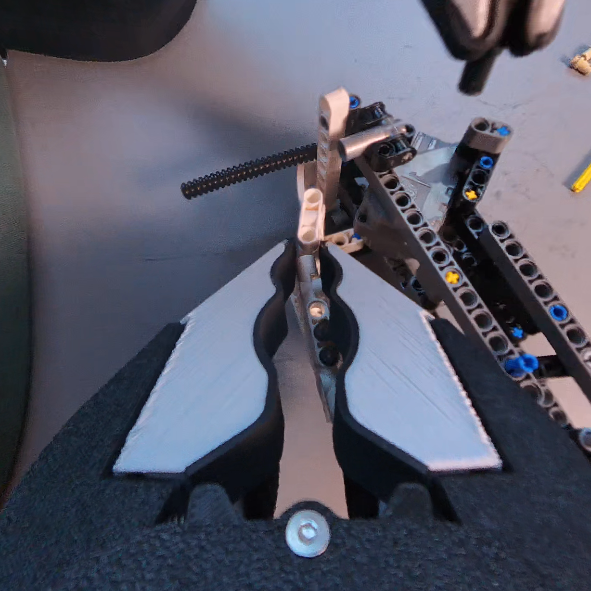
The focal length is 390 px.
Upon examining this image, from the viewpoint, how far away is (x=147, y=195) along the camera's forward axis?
0.671 feet

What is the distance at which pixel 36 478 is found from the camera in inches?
2.55

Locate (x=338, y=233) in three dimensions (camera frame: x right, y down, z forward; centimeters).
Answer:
(1.8, -2.7, 16.3)

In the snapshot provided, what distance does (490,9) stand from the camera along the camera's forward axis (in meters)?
0.054

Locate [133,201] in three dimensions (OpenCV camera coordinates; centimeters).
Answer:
(-8.4, -4.9, 20.4)

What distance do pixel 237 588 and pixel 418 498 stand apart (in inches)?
1.11

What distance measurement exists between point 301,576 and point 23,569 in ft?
0.121

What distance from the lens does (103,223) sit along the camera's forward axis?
0.663 feet

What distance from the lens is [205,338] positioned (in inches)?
3.60

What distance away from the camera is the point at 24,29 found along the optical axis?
8.57 inches

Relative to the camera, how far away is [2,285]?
0.178 meters

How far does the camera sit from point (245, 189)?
202mm

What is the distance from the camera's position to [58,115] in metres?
0.218

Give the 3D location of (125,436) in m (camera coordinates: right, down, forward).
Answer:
(-0.030, 0.025, 0.070)

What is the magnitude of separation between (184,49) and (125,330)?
16.5 cm
